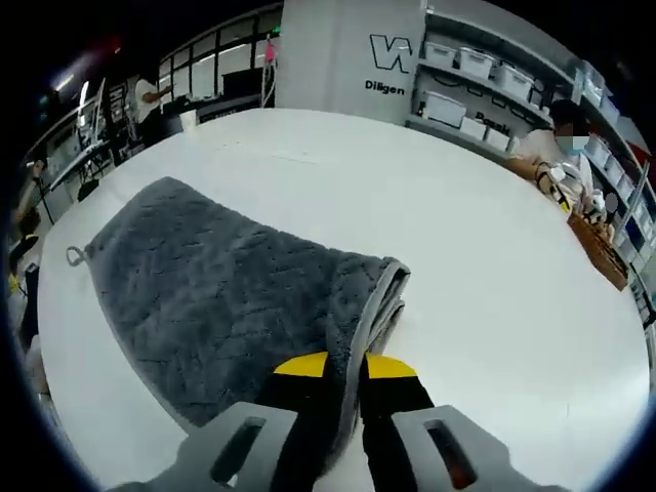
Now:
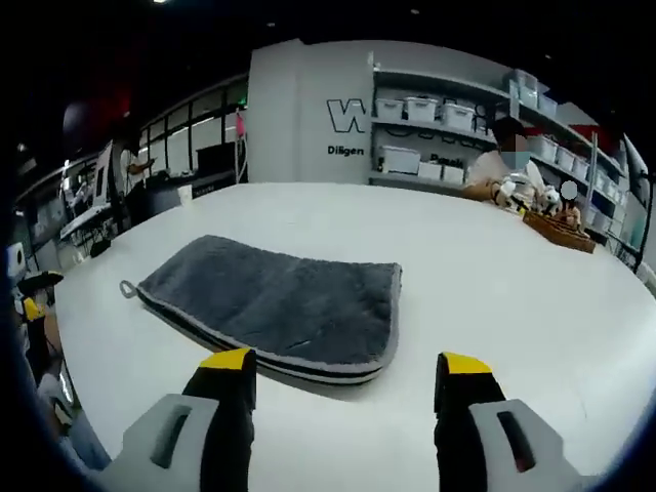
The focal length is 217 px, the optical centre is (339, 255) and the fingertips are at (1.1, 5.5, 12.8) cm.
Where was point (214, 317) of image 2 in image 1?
[125, 319]
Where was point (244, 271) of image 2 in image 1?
[180, 240]
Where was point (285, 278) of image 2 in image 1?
[228, 262]
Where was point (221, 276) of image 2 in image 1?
[153, 246]
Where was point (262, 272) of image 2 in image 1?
[199, 245]
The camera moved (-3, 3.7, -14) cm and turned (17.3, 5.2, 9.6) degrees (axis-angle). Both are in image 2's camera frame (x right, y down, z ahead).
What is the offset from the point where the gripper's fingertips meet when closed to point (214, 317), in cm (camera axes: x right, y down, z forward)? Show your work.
In image 1: (125, 319)
Lens distortion: too large to triangulate
Depth by eye ≈ 20.2 cm
Right of the camera ≈ -13.6 cm
Down from the camera ≈ 6.8 cm
From the fingertips = (right, down, depth) − fingertips = (-13.6, 6.8, 20.2) − (1.1, 5.5, 12.8) = (-14.7, 1.3, 7.4) cm
Between the fingers? no
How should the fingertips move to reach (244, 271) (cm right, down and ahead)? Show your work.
In image 1: (180, 240)
Lens distortion: too large to triangulate
Depth by eye ≈ 28.2 cm
Right of the camera ≈ -13.2 cm
Down from the camera ≈ 2.2 cm
From the fingertips = (right, down, depth) − fingertips = (-13.2, 2.2, 28.2) − (1.1, 5.5, 12.8) = (-14.3, -3.3, 15.4) cm
Between the fingers? no
